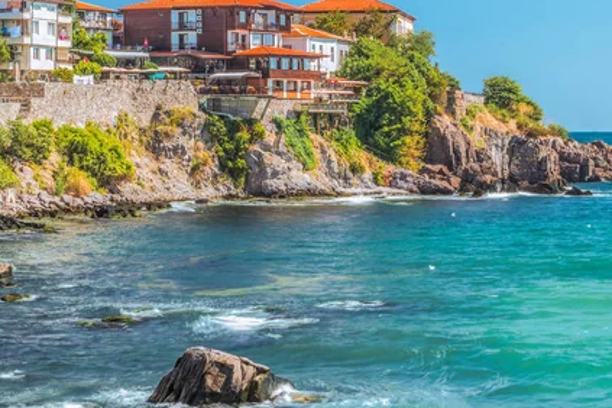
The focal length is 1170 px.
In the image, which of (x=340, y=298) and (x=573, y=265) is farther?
(x=573, y=265)

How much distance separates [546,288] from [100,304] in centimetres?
1973

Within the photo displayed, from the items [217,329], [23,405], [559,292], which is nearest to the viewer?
[23,405]

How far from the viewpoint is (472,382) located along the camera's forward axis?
35.9 metres

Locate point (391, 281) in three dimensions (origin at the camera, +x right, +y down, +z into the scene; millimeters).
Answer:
(3992, 3621, 54795)

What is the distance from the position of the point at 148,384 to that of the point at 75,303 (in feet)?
45.0

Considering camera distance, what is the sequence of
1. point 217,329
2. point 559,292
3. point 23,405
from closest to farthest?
point 23,405, point 217,329, point 559,292

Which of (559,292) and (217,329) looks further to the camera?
(559,292)

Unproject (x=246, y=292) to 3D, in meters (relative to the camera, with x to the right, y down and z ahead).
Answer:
(-2.60, 3.90, 51.52)

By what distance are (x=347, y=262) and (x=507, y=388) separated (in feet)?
85.2

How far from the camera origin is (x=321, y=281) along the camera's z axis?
54.7 meters

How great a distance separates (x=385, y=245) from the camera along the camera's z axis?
68.0 m

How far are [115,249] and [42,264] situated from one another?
6.42 m

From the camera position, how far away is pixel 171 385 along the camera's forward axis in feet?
109

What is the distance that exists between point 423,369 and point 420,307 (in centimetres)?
1051

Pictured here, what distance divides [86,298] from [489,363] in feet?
61.8

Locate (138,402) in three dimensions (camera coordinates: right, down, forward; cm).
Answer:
(-472, 559, 3306)

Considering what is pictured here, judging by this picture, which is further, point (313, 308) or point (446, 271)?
point (446, 271)

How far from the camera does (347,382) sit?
117 ft

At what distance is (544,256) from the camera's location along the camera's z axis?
6354cm

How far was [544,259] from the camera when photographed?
62.4 metres

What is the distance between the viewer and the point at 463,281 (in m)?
55.0

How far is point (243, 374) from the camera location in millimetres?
33052
